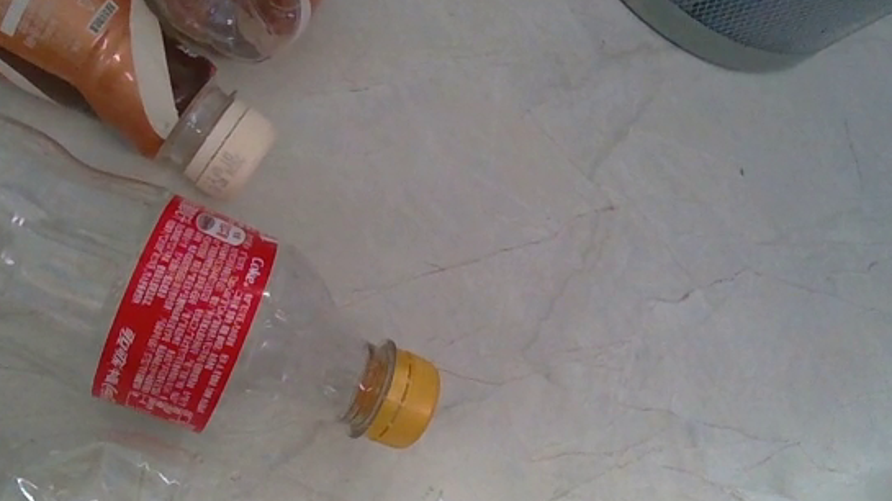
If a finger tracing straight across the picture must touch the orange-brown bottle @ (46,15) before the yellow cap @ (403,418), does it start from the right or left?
Left

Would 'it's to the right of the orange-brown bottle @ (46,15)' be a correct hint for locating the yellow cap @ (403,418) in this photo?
Yes

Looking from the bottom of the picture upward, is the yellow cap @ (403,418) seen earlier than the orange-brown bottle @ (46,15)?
Yes

